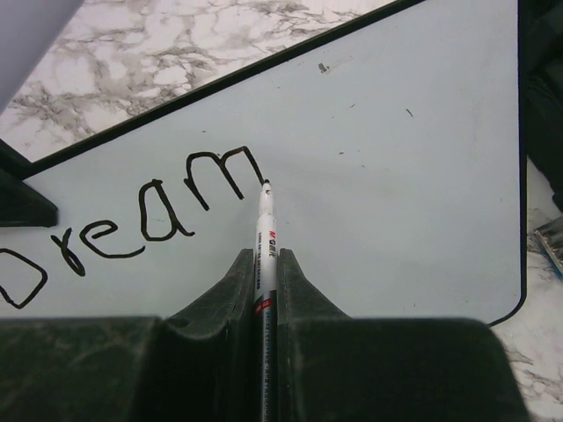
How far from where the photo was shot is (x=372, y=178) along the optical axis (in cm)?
23.1

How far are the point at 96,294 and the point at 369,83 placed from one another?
214mm

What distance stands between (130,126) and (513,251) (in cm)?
31.0

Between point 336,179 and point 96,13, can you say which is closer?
point 336,179

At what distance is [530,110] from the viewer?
0.348 metres

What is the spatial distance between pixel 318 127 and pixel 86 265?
0.537 feet

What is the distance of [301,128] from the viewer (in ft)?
0.670

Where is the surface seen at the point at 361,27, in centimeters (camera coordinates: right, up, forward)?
(4.2, 10.1, 18.6)

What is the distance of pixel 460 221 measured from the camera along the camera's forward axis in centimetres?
26.6

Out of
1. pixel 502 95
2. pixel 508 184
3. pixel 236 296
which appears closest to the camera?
pixel 236 296

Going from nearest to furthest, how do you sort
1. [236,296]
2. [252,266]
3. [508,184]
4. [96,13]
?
[236,296] < [252,266] < [508,184] < [96,13]

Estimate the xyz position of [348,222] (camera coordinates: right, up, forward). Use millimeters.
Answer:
(45, -7, 243)

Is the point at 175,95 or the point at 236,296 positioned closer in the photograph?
the point at 236,296

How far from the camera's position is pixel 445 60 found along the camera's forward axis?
20.6 centimetres

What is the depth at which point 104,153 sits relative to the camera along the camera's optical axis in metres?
0.182

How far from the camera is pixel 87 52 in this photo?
1.955 ft

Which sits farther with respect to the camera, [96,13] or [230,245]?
[96,13]

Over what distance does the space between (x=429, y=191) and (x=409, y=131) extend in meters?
0.050

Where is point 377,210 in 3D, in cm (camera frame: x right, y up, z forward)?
(6.6, 0.2, 24.4)

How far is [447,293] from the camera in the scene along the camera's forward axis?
0.981 feet

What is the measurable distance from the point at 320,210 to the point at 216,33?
46.3 centimetres

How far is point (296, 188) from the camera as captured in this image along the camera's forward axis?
221mm

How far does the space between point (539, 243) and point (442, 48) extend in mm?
280
